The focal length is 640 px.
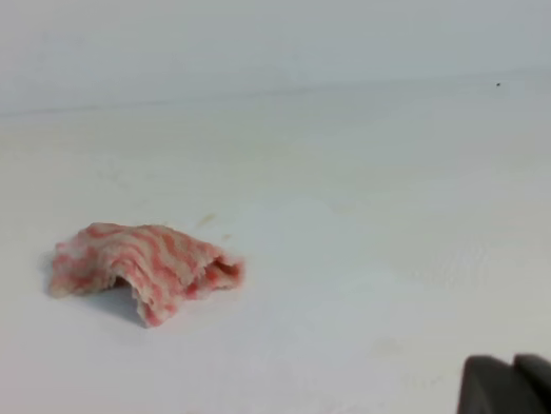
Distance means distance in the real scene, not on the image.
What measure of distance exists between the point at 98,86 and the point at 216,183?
0.180 m

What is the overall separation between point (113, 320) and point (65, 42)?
0.308 m

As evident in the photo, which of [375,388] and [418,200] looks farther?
[418,200]

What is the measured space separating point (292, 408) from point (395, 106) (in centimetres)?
37.8

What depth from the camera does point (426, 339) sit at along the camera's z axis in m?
0.356

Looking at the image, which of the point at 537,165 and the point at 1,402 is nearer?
the point at 1,402

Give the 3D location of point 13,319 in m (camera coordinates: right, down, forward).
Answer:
(-0.153, 0.066, 0.367)

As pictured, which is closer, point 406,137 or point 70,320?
point 70,320

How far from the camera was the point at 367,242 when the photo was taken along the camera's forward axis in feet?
1.424

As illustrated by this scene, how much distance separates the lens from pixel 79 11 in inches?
21.93

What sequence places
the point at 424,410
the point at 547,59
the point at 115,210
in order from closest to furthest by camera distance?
the point at 424,410 → the point at 115,210 → the point at 547,59

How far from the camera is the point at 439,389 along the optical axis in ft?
1.071

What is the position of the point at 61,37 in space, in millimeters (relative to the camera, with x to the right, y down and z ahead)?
(-189, -149, 567)

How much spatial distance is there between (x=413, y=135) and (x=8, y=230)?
0.341 metres

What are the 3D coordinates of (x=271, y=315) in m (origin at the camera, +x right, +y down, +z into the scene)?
(-0.002, 0.063, 0.372)

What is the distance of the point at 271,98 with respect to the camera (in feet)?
2.092

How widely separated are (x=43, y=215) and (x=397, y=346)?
267 millimetres

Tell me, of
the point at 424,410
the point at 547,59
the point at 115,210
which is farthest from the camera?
the point at 547,59

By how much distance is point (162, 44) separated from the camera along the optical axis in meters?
0.587

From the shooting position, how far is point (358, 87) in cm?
65.8

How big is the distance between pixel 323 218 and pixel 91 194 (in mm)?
178

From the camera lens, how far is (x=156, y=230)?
385 mm

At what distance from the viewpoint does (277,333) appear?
359 mm
